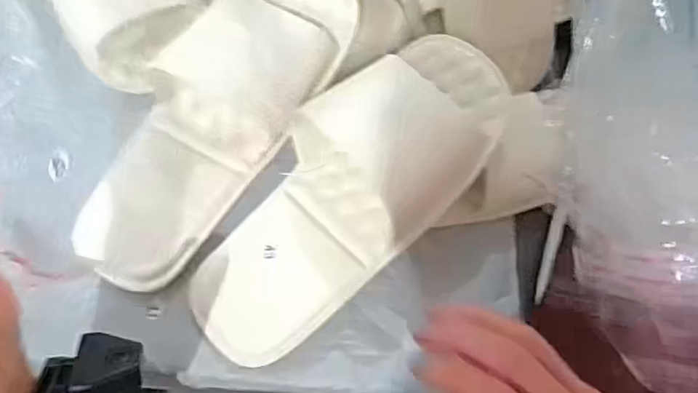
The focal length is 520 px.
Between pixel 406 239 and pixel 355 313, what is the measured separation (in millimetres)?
63

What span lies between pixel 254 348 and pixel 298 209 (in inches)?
3.82

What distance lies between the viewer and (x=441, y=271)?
385mm

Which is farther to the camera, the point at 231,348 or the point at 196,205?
the point at 196,205

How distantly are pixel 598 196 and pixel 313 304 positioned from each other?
0.211 m

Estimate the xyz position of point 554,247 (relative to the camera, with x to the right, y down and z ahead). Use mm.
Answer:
(145, 36, 371)

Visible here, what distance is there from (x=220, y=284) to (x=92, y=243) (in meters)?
0.100

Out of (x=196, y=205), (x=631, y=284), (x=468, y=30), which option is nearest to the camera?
(x=631, y=284)

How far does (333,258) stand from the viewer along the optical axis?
35.6cm

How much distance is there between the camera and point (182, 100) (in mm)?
404

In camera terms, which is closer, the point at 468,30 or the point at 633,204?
the point at 633,204

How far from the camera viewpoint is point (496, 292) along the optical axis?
0.377 m

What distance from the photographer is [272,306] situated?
1.152ft

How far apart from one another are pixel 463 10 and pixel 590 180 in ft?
0.539

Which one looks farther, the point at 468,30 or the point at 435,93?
the point at 468,30

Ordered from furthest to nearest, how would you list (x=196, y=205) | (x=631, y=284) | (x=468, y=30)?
1. (x=468, y=30)
2. (x=196, y=205)
3. (x=631, y=284)

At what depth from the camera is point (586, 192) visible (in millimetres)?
370

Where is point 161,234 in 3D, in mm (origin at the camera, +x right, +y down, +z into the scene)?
(-132, 27, 371)

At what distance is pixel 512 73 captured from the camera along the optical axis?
0.450m

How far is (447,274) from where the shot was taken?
384 millimetres

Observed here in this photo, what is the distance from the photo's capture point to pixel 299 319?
34.7 cm

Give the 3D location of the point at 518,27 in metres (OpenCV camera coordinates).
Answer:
(0.140, -0.140, 0.435)

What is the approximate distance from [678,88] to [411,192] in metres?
0.252
